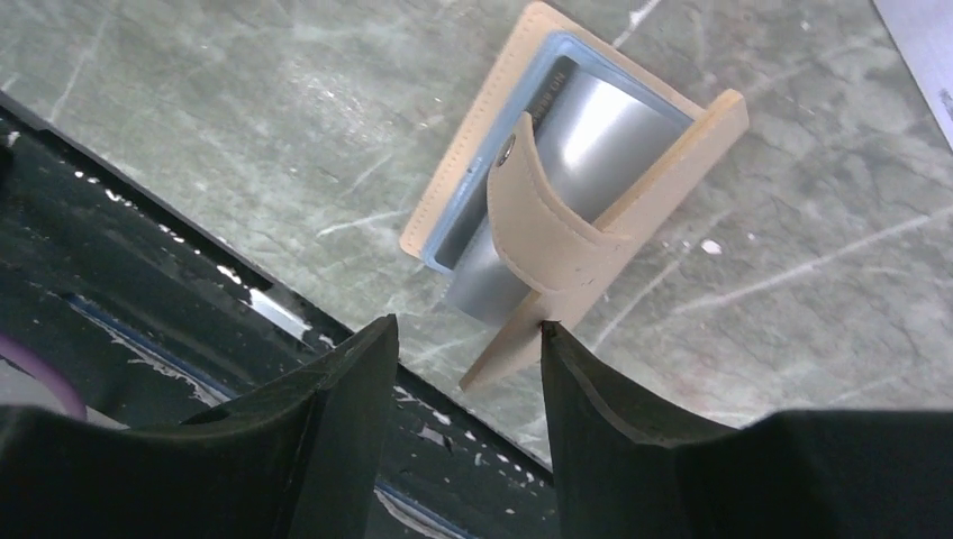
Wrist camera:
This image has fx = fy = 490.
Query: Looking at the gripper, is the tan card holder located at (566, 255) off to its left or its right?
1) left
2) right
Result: 2)
